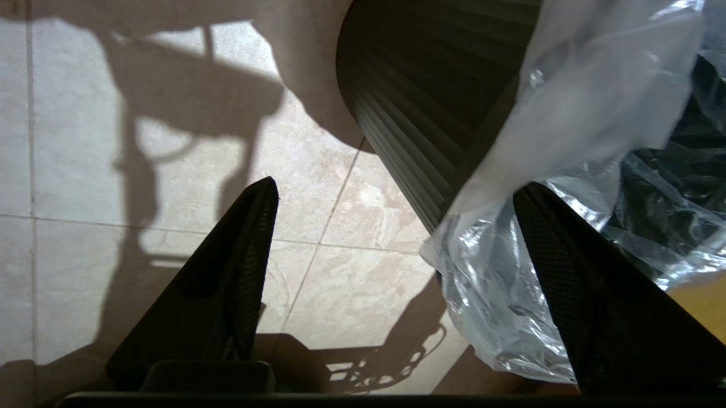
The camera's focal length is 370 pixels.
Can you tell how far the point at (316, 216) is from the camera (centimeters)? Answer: 49.4 cm or so.
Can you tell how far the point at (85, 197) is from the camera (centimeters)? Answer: 37.4 cm or so.
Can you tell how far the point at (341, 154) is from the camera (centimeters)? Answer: 45.8 cm or so.
